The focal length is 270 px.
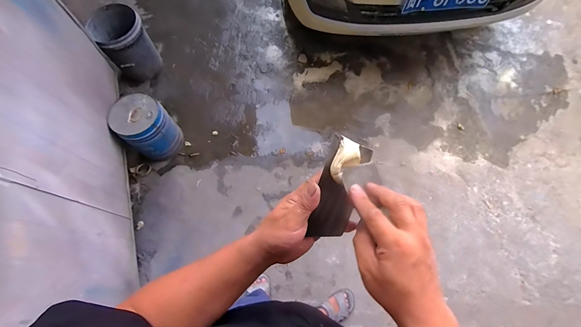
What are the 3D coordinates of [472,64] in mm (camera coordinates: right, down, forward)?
(1377, -751, 2069)

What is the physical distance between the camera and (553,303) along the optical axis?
4.436 ft

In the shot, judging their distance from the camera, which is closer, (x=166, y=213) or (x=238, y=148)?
(x=166, y=213)

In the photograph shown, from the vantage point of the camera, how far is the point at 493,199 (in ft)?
5.41

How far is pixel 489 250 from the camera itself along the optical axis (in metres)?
1.50

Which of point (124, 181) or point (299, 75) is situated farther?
point (299, 75)

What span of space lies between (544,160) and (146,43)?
8.890ft

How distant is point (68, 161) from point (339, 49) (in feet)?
5.91

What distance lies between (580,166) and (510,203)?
624 mm

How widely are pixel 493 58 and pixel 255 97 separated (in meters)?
1.82

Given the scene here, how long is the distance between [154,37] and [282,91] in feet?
3.89

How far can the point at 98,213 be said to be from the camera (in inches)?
46.23

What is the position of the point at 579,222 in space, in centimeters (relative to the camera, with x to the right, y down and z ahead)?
(163.7, 33.6, 154.8)

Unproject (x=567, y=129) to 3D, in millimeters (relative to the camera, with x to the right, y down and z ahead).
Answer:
(1915, -238, 1888)

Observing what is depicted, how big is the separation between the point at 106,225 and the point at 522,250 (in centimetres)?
210.1

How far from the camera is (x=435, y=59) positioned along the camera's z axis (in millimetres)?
2024

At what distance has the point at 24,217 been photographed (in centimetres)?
80.8

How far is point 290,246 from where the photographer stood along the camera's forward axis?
331 millimetres

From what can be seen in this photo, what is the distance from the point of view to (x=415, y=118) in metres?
1.84

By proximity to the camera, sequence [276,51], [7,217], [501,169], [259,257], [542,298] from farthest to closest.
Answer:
[276,51]
[501,169]
[542,298]
[7,217]
[259,257]

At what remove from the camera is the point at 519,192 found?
5.428ft

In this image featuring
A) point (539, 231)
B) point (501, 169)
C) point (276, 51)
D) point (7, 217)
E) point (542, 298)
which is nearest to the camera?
point (7, 217)
